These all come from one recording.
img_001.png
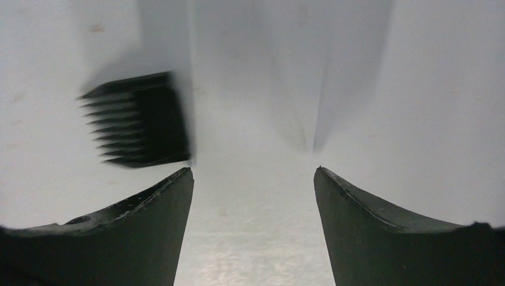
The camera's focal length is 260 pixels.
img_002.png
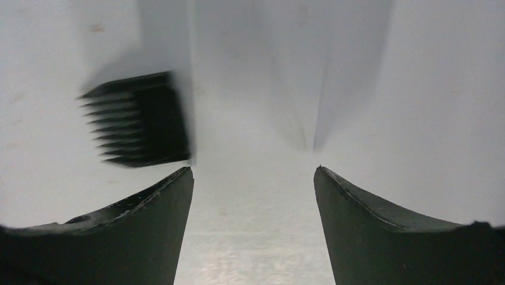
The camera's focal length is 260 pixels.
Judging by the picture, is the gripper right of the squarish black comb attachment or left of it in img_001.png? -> Right.
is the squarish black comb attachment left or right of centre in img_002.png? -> Left.
